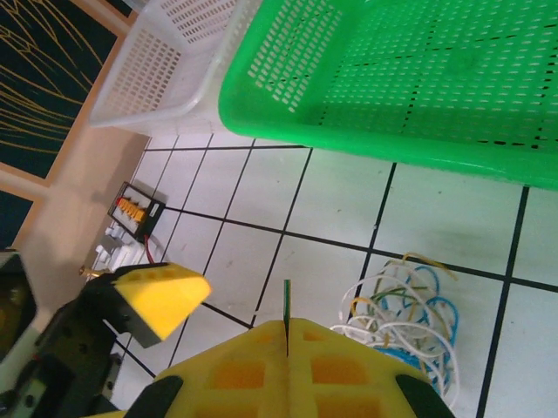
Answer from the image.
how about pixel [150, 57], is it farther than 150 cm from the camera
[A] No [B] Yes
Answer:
[A] No
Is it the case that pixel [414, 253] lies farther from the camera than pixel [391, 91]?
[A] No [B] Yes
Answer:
[A] No
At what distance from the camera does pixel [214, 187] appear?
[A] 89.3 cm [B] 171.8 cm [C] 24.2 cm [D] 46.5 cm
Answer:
[D] 46.5 cm
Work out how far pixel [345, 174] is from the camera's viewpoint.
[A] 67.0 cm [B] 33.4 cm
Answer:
[B] 33.4 cm
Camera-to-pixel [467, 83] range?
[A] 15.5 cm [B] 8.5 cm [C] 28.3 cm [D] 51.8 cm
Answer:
[C] 28.3 cm
